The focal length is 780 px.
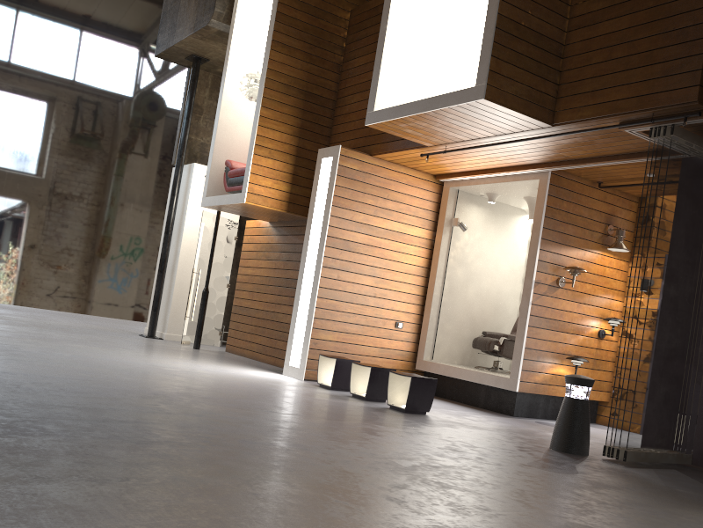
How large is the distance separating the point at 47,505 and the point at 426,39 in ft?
24.4

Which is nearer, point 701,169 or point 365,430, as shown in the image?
point 365,430

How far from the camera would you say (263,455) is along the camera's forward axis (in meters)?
4.56

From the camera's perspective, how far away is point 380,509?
12.0 feet

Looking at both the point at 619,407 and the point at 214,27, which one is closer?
the point at 619,407

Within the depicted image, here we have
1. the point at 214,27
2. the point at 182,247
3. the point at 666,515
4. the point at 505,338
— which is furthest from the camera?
the point at 182,247

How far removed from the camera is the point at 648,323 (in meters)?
6.67

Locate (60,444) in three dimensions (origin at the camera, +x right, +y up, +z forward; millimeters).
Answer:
(-1500, -932, 4032)

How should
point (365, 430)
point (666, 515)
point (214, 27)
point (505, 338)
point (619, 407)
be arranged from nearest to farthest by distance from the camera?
point (666, 515) < point (365, 430) < point (619, 407) < point (505, 338) < point (214, 27)

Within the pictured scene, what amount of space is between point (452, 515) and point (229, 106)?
9.51 meters

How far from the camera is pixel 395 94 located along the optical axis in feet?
29.3

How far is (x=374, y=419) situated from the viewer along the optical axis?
709 cm

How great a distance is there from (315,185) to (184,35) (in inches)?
179

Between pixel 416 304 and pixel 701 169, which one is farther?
pixel 416 304

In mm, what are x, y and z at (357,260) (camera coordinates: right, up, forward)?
(78, 39, 10375)

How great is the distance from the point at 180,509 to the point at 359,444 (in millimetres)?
2476

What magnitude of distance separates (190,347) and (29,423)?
8656 millimetres

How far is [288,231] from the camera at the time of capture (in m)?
12.1

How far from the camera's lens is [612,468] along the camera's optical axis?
20.4 ft

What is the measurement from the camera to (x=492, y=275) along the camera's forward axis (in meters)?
11.4

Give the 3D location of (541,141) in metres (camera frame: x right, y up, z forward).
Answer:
(2.03, 1.31, 8.31)

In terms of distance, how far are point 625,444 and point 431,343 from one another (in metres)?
4.39

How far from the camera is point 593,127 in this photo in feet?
24.6
